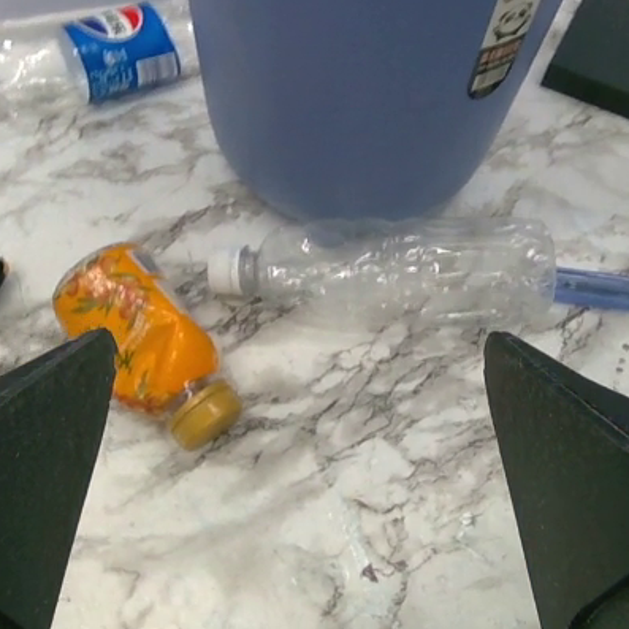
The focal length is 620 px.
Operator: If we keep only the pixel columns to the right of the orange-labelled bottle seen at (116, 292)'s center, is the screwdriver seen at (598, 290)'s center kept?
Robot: Yes.
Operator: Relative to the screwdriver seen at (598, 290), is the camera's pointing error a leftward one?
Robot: Yes.
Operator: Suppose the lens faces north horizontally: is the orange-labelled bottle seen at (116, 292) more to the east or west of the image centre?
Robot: West.
